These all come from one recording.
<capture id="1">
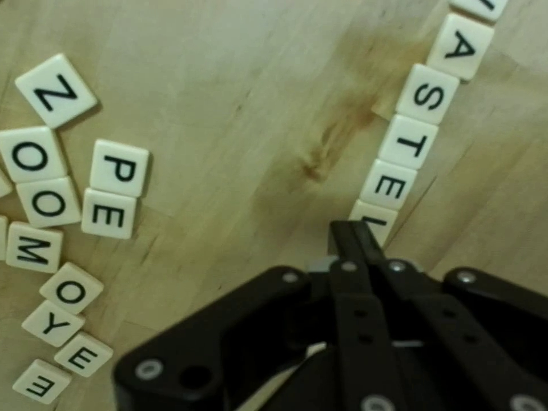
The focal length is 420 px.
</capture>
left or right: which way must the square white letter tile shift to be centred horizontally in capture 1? Right.
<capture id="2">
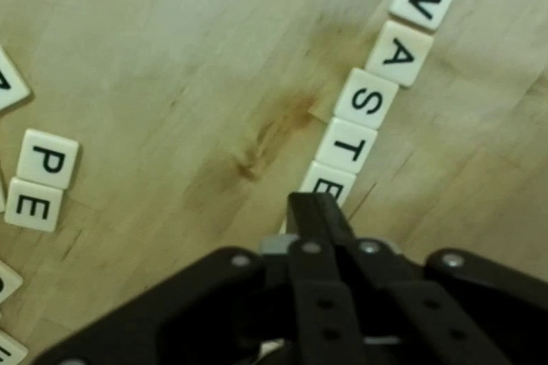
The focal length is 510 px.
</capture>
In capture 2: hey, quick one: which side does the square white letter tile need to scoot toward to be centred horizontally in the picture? Left.
